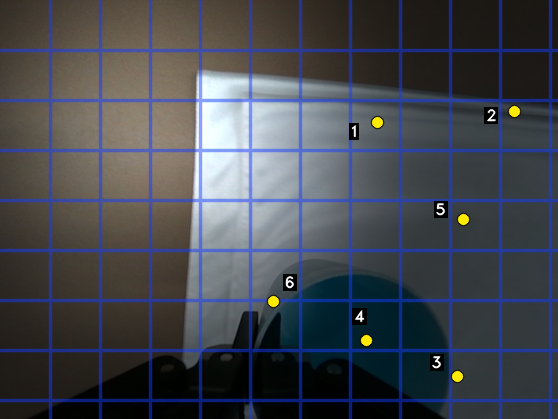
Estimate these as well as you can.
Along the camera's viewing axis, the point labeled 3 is 35.2 cm out.
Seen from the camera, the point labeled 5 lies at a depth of 32.3 cm.
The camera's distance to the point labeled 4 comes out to 18.9 cm.
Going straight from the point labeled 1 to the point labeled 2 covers 12.9 cm.
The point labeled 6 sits 16.4 cm from the camera.
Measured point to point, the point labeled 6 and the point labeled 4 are 6.4 cm apart.
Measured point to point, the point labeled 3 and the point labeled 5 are 16.9 cm apart.
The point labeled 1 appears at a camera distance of 30.4 cm.
